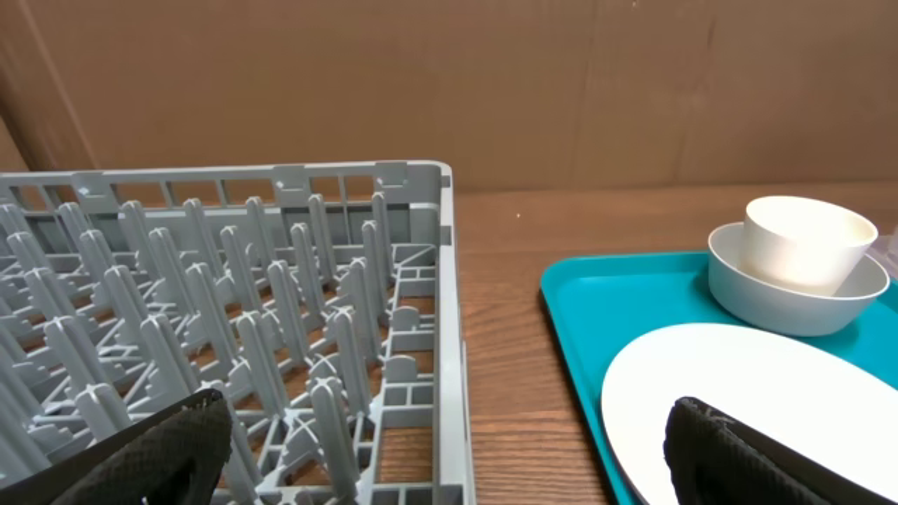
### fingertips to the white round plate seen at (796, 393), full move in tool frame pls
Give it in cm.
The gripper should go 22.3 centimeters right, 13.6 centimeters down and 15.1 centimeters forward.

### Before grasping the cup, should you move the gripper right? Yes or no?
yes

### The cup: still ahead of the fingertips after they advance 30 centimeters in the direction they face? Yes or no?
no

